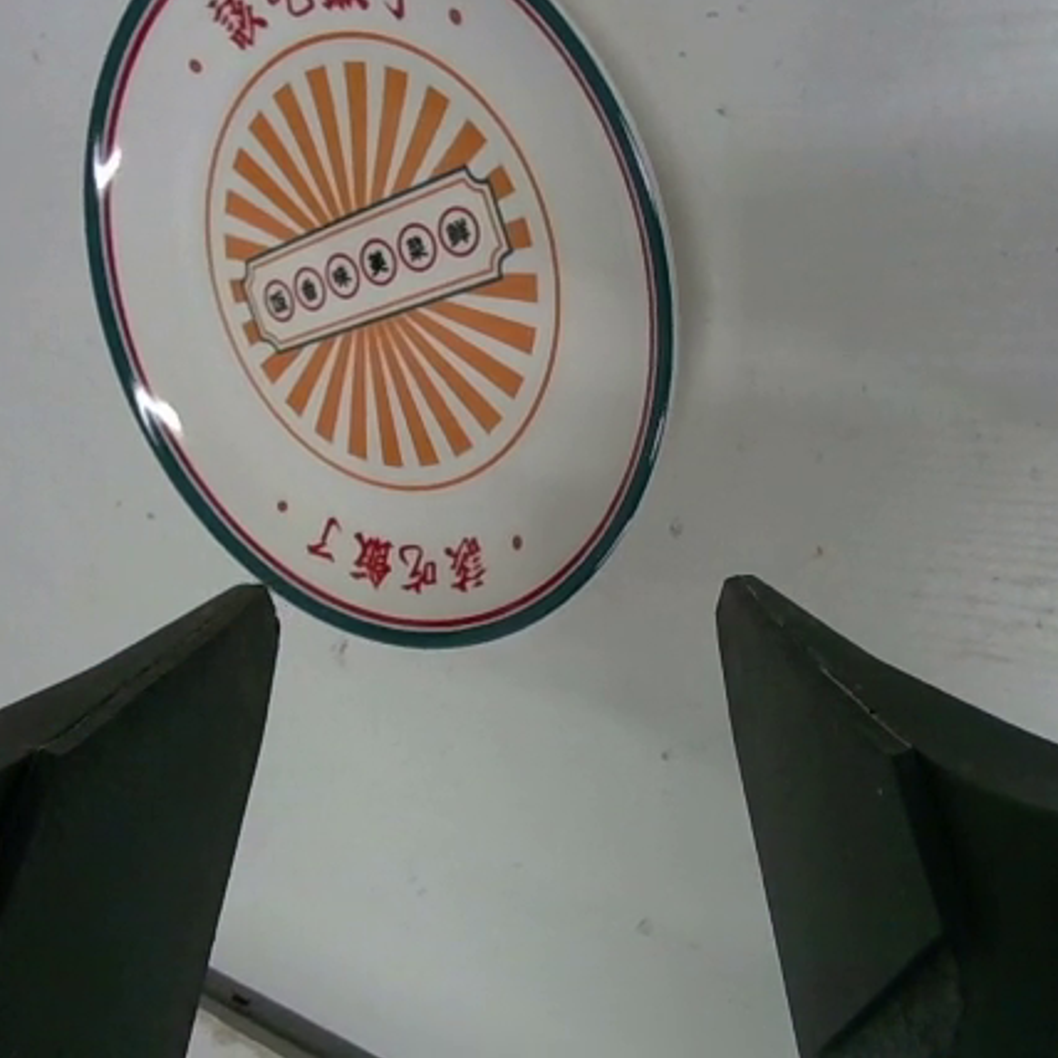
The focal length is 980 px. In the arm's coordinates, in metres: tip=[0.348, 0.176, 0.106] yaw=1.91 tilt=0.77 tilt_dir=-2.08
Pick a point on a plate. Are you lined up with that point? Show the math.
Plate: at (382, 271)
Spot straight below the gripper: (705, 458)
Offset right in the picture ≈ -0.082 m
Offset up in the picture ≈ 0.036 m
Picture right, in the arm's axes = (cos(yaw), sin(yaw)) = (cos(1.91), sin(1.91)) = (-0.333, 0.943)
Picture up, in the arm's axes = (-sin(yaw), cos(yaw)) = (-0.943, -0.333)
Move = offset right × picture right + offset up × picture up = -0.082 × (-0.333, 0.943) + 0.036 × (-0.943, -0.333) = (-0.007, -0.089) m
Goal = tip + move = (0.348, 0.176) + (-0.007, -0.089) = (0.341, 0.087) m
Distance to move = √((-0.007)² + (-0.089)²) = 0.089 m
Lined up (within 0.02 m)? 0.089 ≥ 0.02, so no
